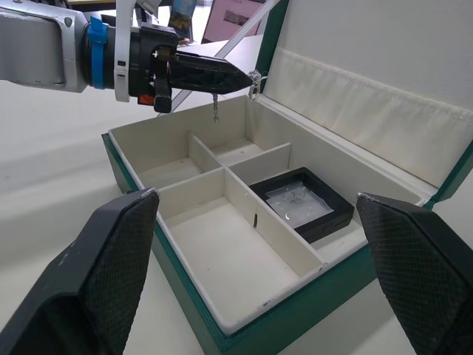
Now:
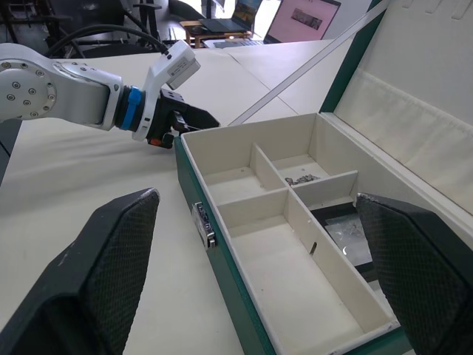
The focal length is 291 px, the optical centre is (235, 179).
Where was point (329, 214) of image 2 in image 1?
[269, 186]
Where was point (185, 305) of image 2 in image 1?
hidden
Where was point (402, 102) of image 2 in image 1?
[319, 71]
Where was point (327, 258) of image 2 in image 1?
[268, 227]
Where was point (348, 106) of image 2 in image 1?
[274, 85]
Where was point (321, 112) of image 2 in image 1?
[250, 93]
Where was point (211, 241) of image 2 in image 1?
hidden
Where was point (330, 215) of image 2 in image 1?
[270, 188]
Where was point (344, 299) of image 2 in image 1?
[289, 261]
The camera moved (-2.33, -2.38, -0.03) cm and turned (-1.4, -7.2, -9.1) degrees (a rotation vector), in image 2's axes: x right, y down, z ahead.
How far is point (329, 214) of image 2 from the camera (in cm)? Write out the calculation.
Same point in image 1: (269, 186)
Lens distortion: small
Without the rotation = (269, 186) rotated by (1.4, 7.2, 9.1) degrees = (306, 187)
Parallax in y = 187 − 214 = -27 px
Pixels from centre = 187 − 179 = 8 px
Depth = (focal length × move down − pixels from centre × move ahead) / parallax = (291 × (-2.38) − 8 × (-0.03)) / (-27) = (-692.58 − (-0.24)) / (-27) = -692.34 / (-27) = 25.6 cm
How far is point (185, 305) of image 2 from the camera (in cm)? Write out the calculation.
Same point in image 1: hidden, so can't triangulate
Depth by eye ≈ 21.3 cm
